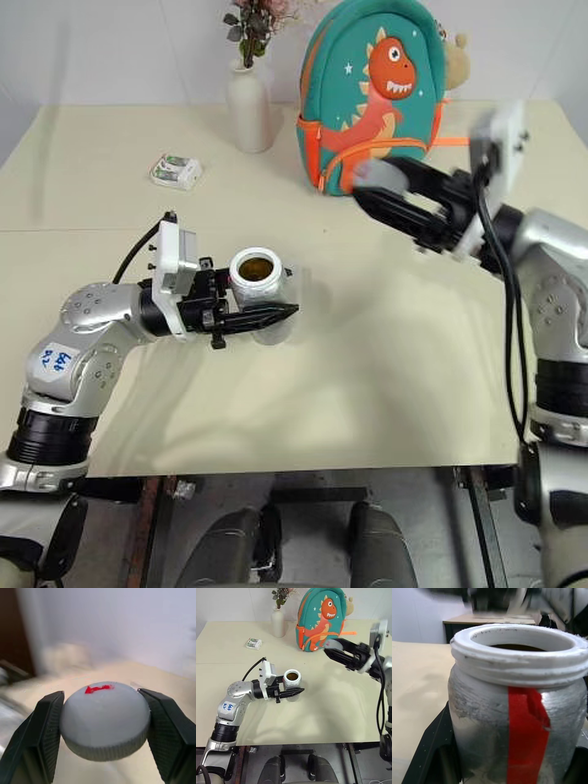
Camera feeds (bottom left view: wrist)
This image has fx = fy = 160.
Question: I want the one farther from the camera, the lid at [104, 724] or the spot at pixel [106, 684].
A) the lid at [104, 724]
B) the spot at pixel [106, 684]
Answer: B) the spot at pixel [106, 684]

Question: how far behind the spot at pixel [48, 764], depth-wise, is the spot at pixel [112, 682]?
A) 21 millimetres
B) 33 millimetres
Answer: B) 33 millimetres

Question: Give the depth of the spot at pixel [110, 732] relative to the camera.
A) 124 millimetres
B) 376 millimetres
C) 215 millimetres
D) 71 millimetres
Answer: D) 71 millimetres

Question: Camera-to-spot at pixel [85, 708] range?
A) 16 millimetres
B) 82 millimetres
C) 27 millimetres
D) 47 millimetres
Answer: B) 82 millimetres

